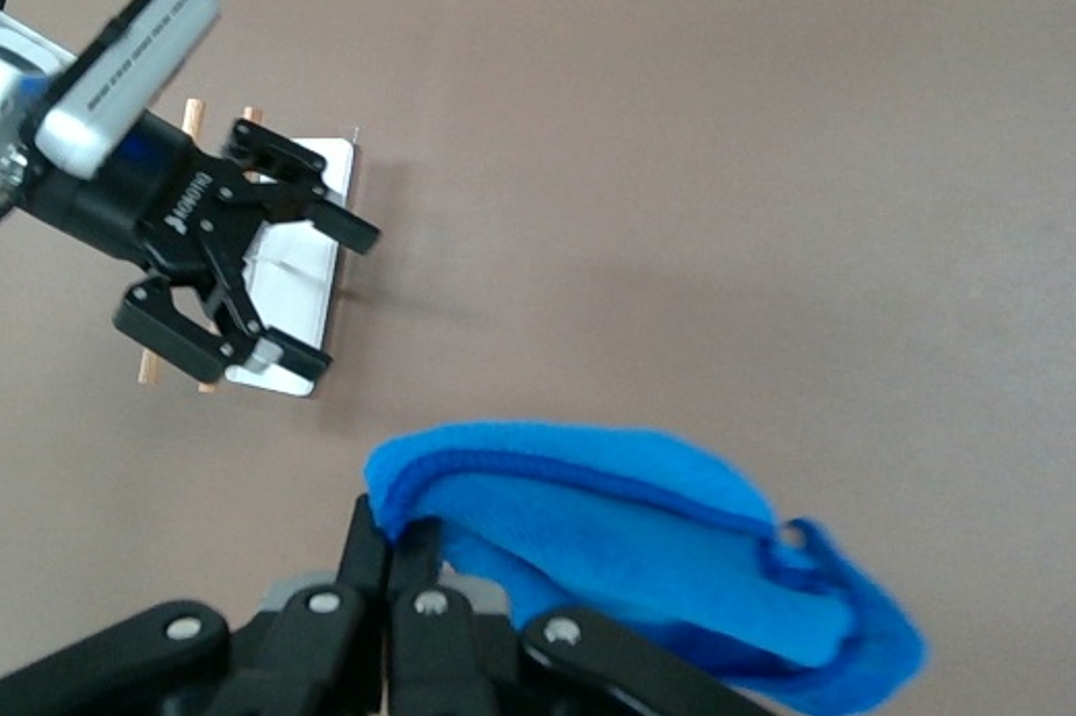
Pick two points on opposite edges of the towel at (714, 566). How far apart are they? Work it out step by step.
True span ~ 11.5 cm
Endpoints: (368, 461), (915, 628)
Span in pixels = sqrt((915 - 368)**2 + (628 - 461)**2) = 572 px
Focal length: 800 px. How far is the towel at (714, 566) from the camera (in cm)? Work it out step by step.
Depth = focal length * true span / span in pixels = 800 * 11.5 / 572 = 16.1 cm
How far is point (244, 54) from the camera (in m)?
0.868
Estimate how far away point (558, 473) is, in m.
0.155
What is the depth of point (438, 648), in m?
0.106
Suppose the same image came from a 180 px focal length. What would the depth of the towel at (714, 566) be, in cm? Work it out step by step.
Depth = focal length * true span / span in pixels = 180 * 11.5 / 572 = 3.6 cm
